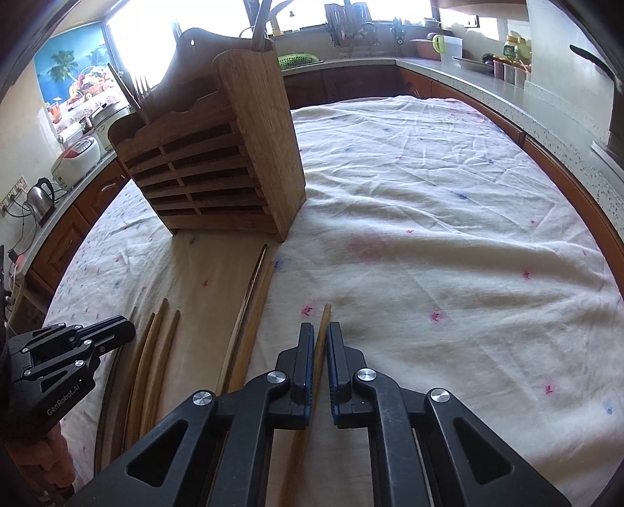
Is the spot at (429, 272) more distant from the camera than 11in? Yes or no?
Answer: no
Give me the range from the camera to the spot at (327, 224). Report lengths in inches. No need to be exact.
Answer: 7in
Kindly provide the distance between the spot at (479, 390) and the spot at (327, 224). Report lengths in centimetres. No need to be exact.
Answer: 15cm
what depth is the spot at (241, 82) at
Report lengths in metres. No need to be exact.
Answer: 0.10m
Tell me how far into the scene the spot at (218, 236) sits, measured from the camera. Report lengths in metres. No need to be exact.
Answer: 0.20m
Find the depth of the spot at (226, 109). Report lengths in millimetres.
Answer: 101mm
